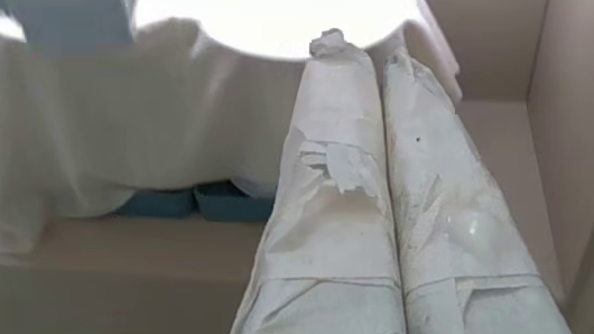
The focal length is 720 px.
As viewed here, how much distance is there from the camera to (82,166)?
84.5 cm

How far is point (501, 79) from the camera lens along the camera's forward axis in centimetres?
103.8

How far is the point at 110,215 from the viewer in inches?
35.85

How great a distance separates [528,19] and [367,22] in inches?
12.69

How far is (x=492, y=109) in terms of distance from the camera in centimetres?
105.0

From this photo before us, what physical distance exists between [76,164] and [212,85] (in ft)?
0.66

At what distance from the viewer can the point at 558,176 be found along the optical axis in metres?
0.85

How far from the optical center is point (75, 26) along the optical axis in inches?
10.51

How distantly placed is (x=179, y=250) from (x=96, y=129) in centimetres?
17.5

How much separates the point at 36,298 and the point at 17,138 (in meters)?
0.21

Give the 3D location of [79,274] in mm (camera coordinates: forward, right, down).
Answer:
(866, -255, 124)

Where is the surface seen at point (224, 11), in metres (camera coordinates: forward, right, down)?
(0.764, -0.076, -0.165)

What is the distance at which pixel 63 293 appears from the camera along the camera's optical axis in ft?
2.94

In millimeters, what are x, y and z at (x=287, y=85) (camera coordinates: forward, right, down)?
(735, -9, -83)

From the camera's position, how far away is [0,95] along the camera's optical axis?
80.8 cm

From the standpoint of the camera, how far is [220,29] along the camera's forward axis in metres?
0.75
